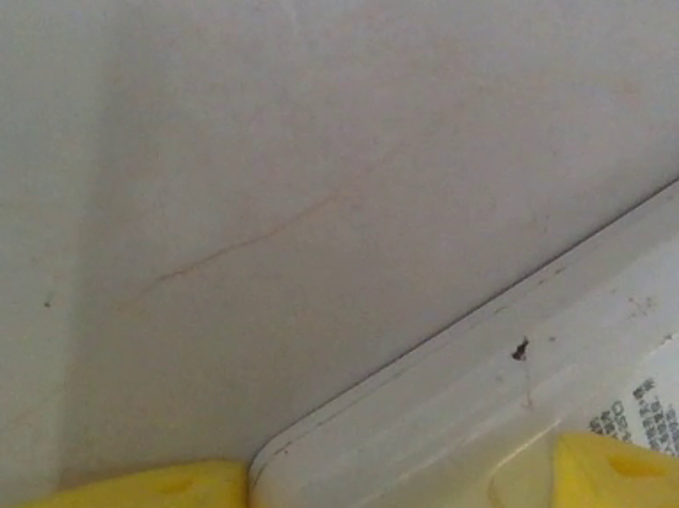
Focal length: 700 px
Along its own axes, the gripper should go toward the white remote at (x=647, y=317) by 3.4 centimeters to the right and 1.8 centimeters up.
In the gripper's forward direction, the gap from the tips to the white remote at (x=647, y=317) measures 1.0 centimeters.
